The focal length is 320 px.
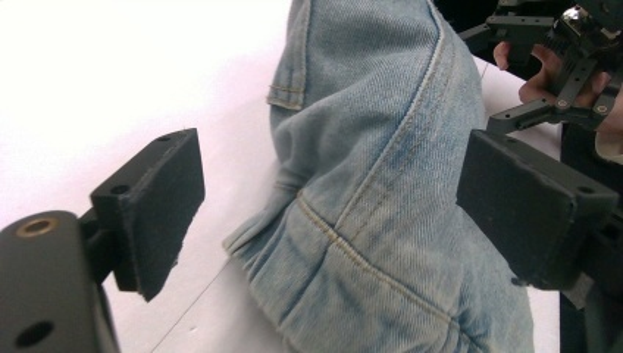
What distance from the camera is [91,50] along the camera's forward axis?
0.864 ft

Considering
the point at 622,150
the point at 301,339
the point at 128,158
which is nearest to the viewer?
the point at 301,339

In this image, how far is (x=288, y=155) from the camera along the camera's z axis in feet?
0.530

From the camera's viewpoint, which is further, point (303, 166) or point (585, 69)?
point (585, 69)

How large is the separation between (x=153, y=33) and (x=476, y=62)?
387mm

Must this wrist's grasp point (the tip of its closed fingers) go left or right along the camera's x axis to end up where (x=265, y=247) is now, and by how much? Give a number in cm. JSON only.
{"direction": "left", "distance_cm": 2.6}

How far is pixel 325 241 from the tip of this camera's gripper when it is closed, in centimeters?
3.2

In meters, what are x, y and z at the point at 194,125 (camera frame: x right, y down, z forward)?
(-0.089, -0.039, 0.242)

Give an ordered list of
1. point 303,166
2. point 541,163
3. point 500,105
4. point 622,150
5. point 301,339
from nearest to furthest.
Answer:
point 541,163, point 301,339, point 303,166, point 622,150, point 500,105

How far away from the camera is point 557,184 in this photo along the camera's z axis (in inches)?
2.65

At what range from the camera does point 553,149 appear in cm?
35.2

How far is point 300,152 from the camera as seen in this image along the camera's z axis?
0.146 meters

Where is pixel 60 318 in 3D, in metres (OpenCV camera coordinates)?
(-0.036, 0.020, 0.045)

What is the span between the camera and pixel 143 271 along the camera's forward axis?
0.226 ft

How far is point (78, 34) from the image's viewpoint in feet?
0.890

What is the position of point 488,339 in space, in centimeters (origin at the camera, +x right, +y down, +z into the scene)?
(7.2, 6.6, 12.9)

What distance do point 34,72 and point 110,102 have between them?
6.0cm

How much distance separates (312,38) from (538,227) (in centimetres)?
11.6

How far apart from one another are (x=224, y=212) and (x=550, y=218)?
0.174m

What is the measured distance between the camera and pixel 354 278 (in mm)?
114

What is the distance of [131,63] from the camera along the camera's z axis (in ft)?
0.871

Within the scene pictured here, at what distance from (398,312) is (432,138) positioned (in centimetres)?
6.4

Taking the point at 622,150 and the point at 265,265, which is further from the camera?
the point at 622,150

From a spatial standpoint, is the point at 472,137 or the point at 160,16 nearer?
the point at 472,137

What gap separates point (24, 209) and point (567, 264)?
24.0 cm

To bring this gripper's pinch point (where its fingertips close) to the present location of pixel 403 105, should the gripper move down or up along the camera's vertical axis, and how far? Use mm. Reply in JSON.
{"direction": "up", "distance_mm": 22}

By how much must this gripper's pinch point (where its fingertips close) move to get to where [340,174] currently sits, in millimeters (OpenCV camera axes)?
(6, 4, 15)
